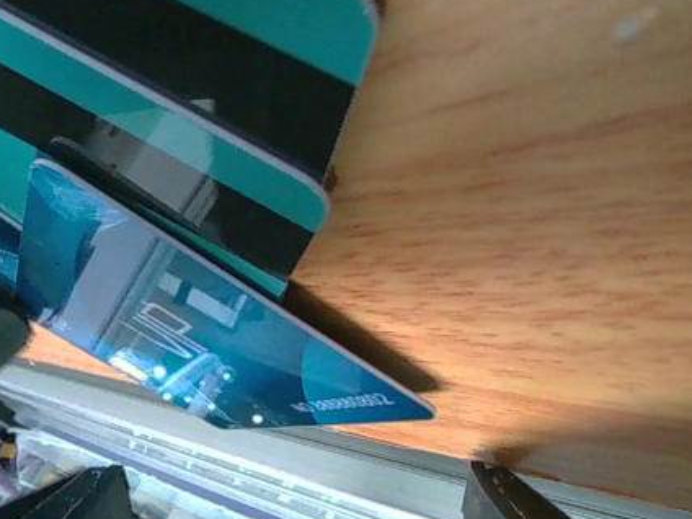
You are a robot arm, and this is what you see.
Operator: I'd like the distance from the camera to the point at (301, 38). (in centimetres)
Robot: about 3.9 centimetres
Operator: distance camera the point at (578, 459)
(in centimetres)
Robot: about 7.9 centimetres
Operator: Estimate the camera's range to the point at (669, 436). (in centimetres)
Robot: about 6.5 centimetres
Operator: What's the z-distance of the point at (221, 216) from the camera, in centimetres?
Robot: about 6.1 centimetres
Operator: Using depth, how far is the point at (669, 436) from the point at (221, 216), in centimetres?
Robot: about 4.9 centimetres
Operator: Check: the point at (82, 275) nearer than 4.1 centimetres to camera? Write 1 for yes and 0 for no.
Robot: 0
